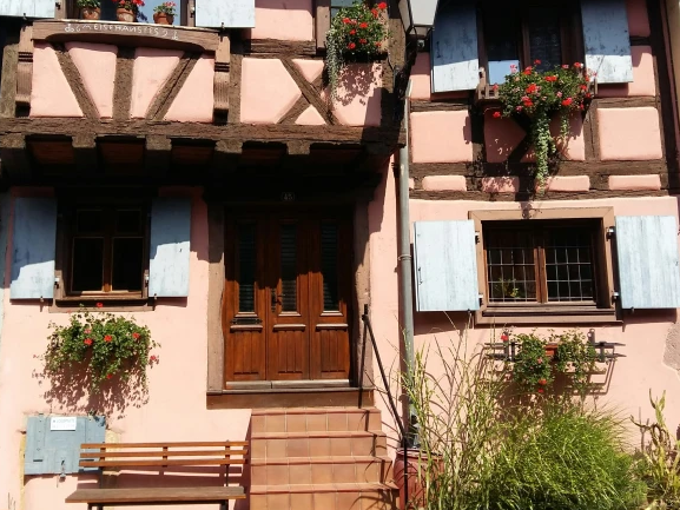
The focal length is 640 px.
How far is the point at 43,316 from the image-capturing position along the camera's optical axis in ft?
19.0

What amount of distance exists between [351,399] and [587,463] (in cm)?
217

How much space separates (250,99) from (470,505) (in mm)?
3717

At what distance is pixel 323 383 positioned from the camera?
622 cm

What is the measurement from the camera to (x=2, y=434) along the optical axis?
562 centimetres

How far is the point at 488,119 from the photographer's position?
257 inches

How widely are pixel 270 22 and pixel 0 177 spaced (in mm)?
2881

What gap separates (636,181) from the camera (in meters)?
6.54

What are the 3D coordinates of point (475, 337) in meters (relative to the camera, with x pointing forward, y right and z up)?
(6.30, 1.31, -0.80)

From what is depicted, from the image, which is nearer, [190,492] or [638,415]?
[190,492]

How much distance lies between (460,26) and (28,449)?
583cm

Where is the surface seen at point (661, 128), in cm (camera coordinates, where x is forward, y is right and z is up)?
(661, 326, 128)

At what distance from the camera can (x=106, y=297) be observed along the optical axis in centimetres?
596

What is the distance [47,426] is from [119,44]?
11.3 ft

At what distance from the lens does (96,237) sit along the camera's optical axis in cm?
608

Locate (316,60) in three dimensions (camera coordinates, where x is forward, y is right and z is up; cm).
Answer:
(583, -22, 180)

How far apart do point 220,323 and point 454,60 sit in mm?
3532

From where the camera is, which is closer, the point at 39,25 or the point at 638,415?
the point at 39,25

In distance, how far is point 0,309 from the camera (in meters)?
5.71

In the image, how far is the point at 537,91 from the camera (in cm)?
620
